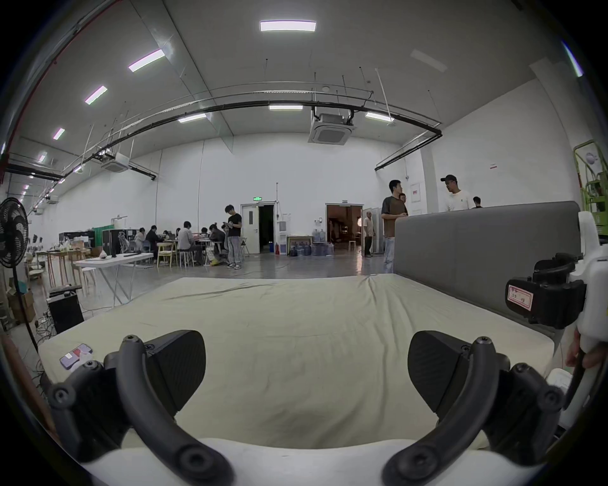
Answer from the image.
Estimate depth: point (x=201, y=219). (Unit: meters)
6.802 meters
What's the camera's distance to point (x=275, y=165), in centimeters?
704.0 centimeters
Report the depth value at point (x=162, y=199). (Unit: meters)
6.530 meters
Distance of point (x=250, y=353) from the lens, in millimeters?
494 millimeters
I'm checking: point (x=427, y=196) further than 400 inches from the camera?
no
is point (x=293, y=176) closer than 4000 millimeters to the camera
no
